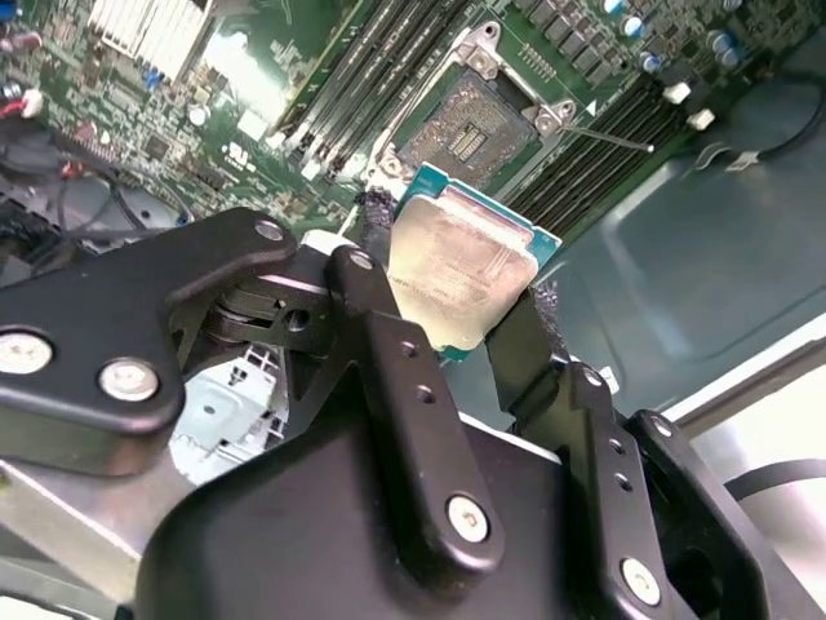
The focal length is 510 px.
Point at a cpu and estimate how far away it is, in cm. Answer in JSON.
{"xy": [458, 265], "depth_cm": 14.3}
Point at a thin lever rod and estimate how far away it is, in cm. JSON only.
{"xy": [607, 136], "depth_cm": 27.2}
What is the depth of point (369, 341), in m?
0.085
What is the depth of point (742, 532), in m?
0.089
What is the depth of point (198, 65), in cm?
26.0
